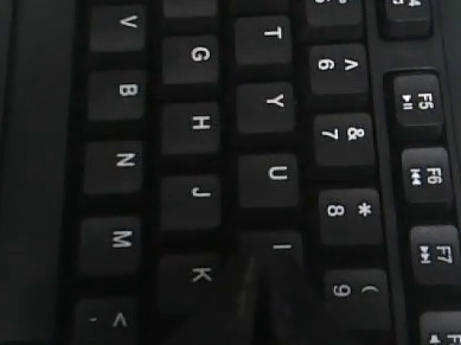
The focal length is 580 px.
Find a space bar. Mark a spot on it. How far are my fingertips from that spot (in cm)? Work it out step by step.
Where the fingertips would meet: pixel (261, 329), depth ≈ 12.0 cm
Space bar: pixel (32, 181), depth ≈ 14.4 cm
Ahead = object depth − fingertip depth = 14.4 − 12.0 = 2.4 cm
Right of the fingertips ≈ -5.6 cm
Down from the fingertips ≈ -3.0 cm
Straight-line distance = √(ahead² + right² + down²) = √(2.4² + (-5.6)² + (-3.0)²) = 6.8 cm
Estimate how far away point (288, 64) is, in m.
0.15
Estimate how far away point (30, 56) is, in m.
0.15
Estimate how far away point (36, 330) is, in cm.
13.4
